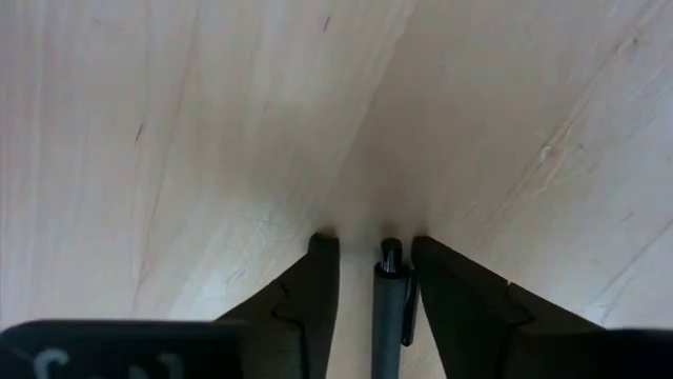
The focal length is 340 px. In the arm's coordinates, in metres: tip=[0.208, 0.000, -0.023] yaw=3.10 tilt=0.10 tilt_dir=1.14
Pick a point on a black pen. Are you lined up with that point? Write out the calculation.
Black pen: pixel (389, 315)
Where the gripper would land: (370, 252)
Offset right in the image ≈ 0.005 m
Offset up in the image ≈ -0.011 m
Image right, in the arm's axes = (cos(yaw), sin(yaw)) = (cos(3.10), sin(3.10)) = (-0.999, 0.042)
Image up, in the arm's axes = (-sin(yaw), cos(yaw)) = (-0.042, -0.999)
Move = offset right * image right + offset up * image up = 0.005 * (-0.999, 0.042) + (-0.011) * (-0.042, -0.999) = (-0.005, 0.011) m
New position = tip + move = (0.208, 0.000) + (-0.005, 0.011) = (0.203, 0.011) m
Distance to move = sqrt((-0.005)^2 + 0.011^2) = 0.012 m
Lined up (within 0.02 m)? 0.012 < 0.02, so yes
